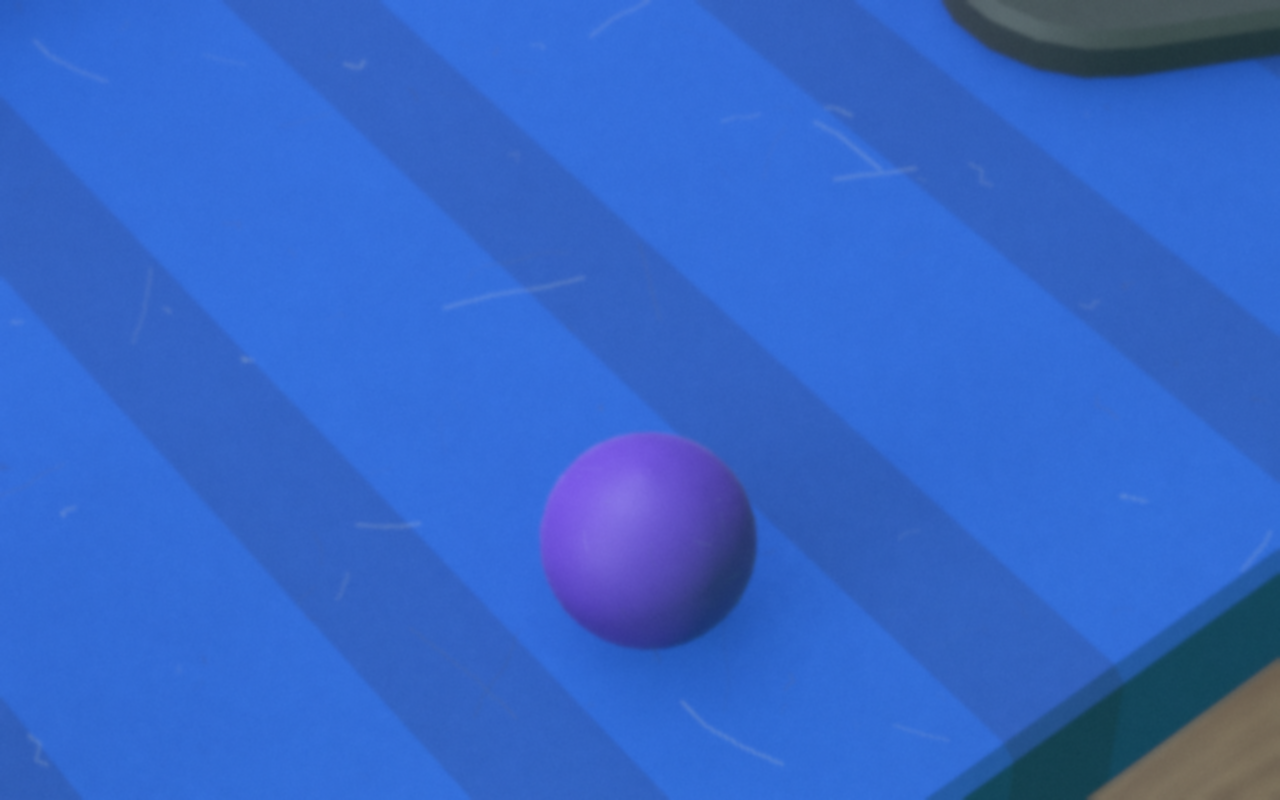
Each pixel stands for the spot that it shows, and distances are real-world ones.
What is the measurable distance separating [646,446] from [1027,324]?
74 mm

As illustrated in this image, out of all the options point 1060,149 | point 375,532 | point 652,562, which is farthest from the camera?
point 1060,149

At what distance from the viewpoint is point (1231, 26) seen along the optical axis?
0.458m

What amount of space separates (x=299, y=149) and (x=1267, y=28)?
0.147 meters

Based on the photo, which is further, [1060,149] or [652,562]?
[1060,149]

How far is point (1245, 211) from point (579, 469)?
0.119 metres

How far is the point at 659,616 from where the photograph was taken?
0.379 meters

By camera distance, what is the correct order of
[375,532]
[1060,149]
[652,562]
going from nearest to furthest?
[652,562] < [375,532] < [1060,149]

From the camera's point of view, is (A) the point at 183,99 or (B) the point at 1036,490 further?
(A) the point at 183,99

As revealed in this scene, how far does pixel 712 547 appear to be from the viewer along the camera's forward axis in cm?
37.8

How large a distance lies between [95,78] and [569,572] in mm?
136

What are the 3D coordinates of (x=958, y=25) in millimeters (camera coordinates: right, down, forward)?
(49, -58, 469)

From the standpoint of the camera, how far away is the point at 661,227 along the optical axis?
1.462 ft

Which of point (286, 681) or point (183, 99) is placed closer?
point (286, 681)

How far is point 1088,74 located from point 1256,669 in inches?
3.81

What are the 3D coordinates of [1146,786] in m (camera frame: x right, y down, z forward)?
(0.213, 0.163, 1.281)

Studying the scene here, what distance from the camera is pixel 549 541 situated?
0.384m

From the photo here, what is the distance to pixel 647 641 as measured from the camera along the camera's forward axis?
0.384 metres

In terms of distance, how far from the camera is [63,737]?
38.9 cm

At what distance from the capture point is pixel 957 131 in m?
0.457

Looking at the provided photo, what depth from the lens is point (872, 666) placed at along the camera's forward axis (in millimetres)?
393

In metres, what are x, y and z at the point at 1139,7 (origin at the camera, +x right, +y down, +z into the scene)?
(0.075, -0.059, 0.459)
